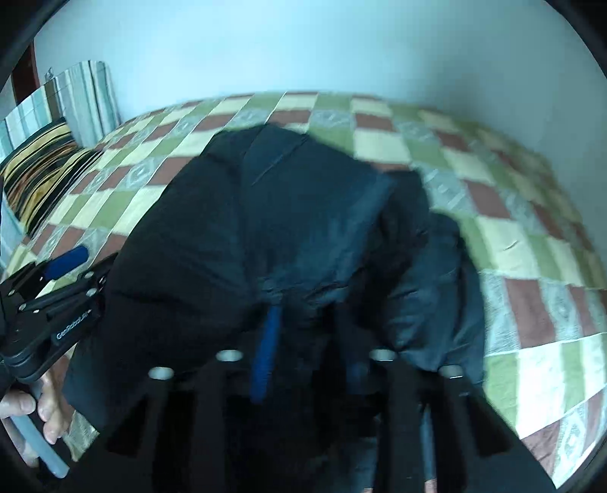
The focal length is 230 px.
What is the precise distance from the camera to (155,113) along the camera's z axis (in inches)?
26.24

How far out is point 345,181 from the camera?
0.16m

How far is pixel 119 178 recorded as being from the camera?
38.8 cm

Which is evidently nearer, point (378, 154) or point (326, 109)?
point (378, 154)

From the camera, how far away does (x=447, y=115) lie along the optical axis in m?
0.55

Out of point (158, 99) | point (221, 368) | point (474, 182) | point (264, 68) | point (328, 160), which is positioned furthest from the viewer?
point (158, 99)

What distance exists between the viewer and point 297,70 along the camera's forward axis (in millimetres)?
578

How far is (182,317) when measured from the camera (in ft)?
0.33

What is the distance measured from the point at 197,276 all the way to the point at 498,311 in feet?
1.00

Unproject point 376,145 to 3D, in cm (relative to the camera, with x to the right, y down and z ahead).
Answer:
(13.7, -21.3, 40.2)

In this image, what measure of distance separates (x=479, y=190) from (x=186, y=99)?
3.311 ft

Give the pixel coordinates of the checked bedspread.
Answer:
[512, 246]

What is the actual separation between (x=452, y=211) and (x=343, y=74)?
1.916ft

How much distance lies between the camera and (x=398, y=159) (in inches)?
14.79

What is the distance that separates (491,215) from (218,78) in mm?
911

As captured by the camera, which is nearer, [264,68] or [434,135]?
[434,135]

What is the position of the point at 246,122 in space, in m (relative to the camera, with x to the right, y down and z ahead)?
(-0.144, -0.315, 0.477)

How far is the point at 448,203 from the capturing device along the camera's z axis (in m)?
0.31

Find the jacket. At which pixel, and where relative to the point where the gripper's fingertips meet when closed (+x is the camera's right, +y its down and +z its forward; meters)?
(265, 228), offset (-0.026, -0.052, 0.009)
